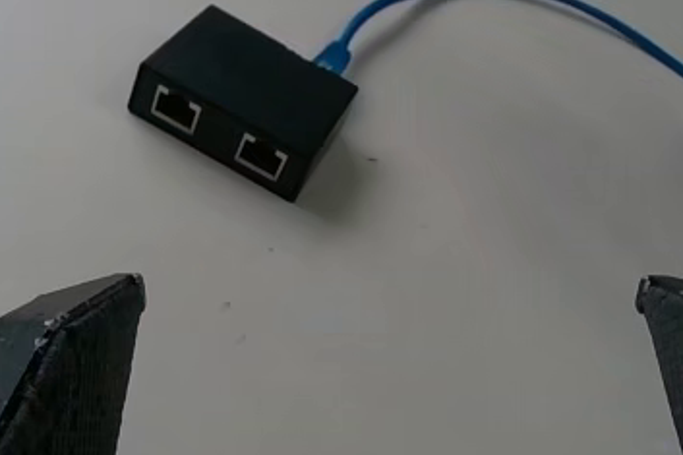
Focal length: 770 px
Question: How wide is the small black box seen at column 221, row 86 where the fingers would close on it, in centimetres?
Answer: 5.6 cm

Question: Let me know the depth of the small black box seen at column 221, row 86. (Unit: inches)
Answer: 8.8 in

